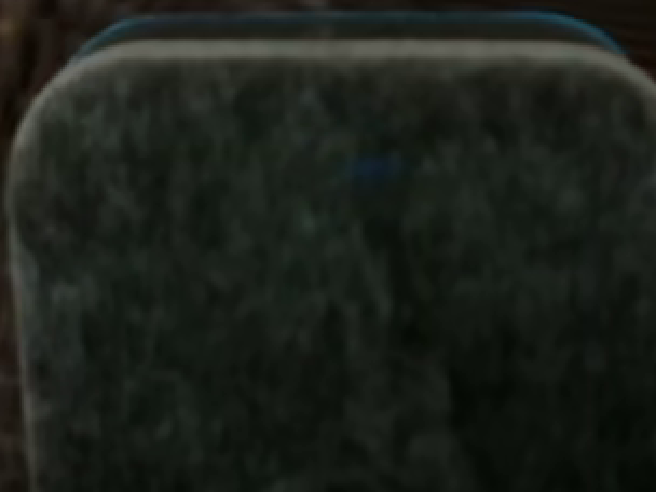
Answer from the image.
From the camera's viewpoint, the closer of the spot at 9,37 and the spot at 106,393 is the spot at 106,393.
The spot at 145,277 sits 10 centimeters from the camera.
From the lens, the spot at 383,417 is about 10 centimeters away.
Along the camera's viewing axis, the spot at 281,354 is 10 centimeters out.
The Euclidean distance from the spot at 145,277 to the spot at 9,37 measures 17 centimeters.
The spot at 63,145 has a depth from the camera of 9 centimeters.
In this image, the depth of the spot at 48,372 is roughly 10 centimeters.
